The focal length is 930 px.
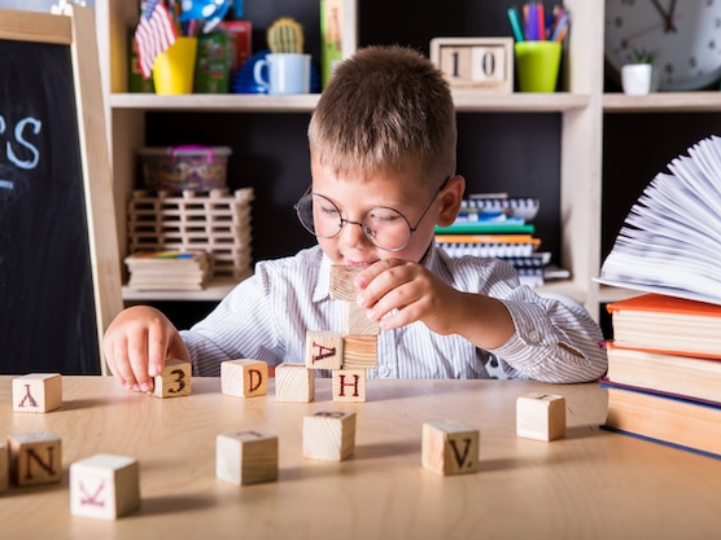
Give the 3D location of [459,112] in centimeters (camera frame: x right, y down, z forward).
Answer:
(29, -46, 269)

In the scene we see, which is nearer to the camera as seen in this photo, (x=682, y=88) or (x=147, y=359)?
(x=147, y=359)

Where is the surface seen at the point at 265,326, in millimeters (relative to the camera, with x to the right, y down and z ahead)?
(-166, 99, 1618)

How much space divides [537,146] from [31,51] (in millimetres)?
1508

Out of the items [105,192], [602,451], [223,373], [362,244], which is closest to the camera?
[602,451]

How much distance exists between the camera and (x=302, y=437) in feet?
2.84

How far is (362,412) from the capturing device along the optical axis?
101cm

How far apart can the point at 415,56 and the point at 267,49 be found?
1132 mm

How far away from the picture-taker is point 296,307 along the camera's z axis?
1.62 meters

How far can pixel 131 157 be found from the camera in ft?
8.39

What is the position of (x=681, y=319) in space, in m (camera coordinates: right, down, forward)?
(0.30, 0.05, 0.86)

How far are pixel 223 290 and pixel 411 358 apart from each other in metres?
0.92

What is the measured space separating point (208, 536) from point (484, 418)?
0.41 m

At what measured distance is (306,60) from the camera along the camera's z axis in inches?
95.2

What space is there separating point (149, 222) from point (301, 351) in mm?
1025

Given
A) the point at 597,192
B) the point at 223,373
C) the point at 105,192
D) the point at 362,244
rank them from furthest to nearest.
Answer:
the point at 597,192 > the point at 105,192 > the point at 362,244 > the point at 223,373

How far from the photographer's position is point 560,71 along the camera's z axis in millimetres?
2584

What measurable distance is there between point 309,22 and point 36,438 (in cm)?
209

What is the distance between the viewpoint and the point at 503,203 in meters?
2.47

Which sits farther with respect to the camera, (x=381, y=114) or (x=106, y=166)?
(x=106, y=166)

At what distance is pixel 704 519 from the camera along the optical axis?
0.70 metres

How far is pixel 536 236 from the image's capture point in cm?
273
